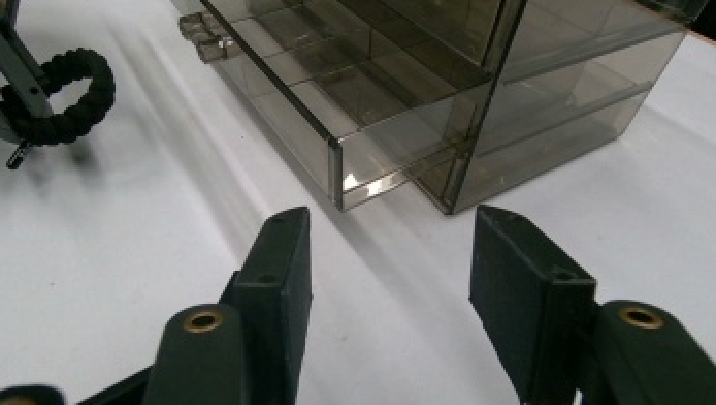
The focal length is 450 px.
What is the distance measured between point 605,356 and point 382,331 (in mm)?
108

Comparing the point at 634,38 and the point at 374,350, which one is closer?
the point at 374,350

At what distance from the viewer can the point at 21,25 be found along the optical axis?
0.29 m

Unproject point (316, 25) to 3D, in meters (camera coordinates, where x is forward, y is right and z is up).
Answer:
(0.250, -0.023, 0.098)

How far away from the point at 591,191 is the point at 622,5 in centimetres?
9.2

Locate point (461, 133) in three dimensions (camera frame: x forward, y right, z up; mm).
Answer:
(176, 40, 27)

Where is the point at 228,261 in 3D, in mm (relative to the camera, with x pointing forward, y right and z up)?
(180, -53, -24)

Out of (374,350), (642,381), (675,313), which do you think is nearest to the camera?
(642,381)

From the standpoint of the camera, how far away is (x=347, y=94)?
24.5 centimetres

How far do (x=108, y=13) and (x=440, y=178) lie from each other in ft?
0.89

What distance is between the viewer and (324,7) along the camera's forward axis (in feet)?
0.78

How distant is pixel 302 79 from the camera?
10.73 inches

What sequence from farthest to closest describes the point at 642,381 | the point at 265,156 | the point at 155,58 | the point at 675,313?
the point at 155,58 > the point at 265,156 > the point at 675,313 > the point at 642,381

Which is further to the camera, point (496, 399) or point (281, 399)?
point (496, 399)

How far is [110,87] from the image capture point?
195 mm

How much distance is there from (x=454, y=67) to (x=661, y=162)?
15.7 centimetres

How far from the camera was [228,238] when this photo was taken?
0.618ft

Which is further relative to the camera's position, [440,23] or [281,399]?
[440,23]

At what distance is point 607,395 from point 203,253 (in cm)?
15.4

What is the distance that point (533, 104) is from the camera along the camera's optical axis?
18.0cm

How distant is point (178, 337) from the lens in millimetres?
63

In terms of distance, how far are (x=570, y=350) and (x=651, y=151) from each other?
232mm

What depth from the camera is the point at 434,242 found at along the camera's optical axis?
0.643 feet
